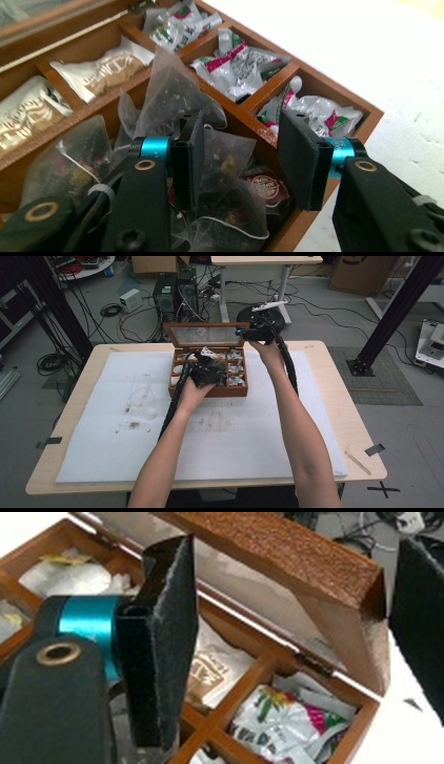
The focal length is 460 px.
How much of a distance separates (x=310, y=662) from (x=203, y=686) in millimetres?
61

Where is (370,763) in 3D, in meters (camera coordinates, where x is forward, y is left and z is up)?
(0.282, -0.090, -0.075)

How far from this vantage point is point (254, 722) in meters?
0.248

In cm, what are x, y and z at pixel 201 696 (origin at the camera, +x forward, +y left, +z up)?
(25.8, 1.0, -3.1)

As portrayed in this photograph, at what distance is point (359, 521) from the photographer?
1427mm

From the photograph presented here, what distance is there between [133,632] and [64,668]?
1.4 centimetres

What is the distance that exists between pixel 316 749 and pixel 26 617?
0.197m

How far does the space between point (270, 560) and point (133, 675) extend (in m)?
0.045

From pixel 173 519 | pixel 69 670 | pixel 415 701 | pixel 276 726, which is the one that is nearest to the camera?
pixel 69 670

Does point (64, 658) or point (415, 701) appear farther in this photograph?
point (415, 701)

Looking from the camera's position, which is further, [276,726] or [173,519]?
[276,726]

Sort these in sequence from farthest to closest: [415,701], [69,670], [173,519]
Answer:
[415,701], [173,519], [69,670]

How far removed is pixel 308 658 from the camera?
0.265m

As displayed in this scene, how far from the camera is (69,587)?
0.992 feet

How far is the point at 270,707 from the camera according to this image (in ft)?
0.826

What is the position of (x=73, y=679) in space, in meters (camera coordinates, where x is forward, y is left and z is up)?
(0.071, 0.022, -0.006)

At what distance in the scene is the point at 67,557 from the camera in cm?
33.4

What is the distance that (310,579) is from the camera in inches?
4.14

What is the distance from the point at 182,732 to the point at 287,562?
15.8 cm

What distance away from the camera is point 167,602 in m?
0.092

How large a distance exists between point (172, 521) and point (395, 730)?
22.0 centimetres

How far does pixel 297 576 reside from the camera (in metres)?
0.106
